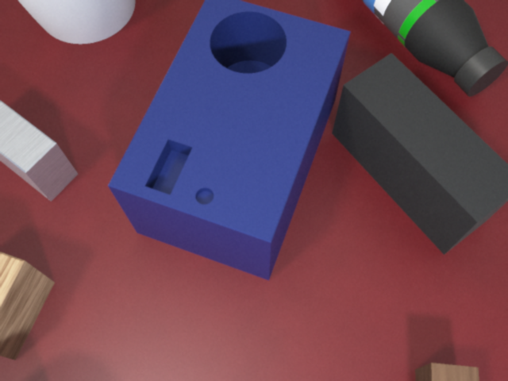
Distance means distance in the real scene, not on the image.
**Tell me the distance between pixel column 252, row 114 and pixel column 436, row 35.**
14.0 centimetres

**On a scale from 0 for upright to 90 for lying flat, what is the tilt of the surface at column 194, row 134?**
90°

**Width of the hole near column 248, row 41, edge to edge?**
4.2 centimetres

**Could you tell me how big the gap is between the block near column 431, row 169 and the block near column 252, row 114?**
0.5 centimetres

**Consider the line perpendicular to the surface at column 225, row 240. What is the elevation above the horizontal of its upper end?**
0°

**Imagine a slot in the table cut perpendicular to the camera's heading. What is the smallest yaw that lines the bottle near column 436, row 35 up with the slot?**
57°

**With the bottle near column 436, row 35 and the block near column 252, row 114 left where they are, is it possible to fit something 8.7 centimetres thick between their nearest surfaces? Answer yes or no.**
No

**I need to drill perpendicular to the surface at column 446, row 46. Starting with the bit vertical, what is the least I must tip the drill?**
53°

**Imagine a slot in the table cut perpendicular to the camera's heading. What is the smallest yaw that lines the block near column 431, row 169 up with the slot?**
53°

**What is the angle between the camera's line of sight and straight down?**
24°

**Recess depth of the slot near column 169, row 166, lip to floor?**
1.1 centimetres

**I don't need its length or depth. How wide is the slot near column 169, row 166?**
1.3 centimetres

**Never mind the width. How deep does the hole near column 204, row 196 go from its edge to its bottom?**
0.4 centimetres

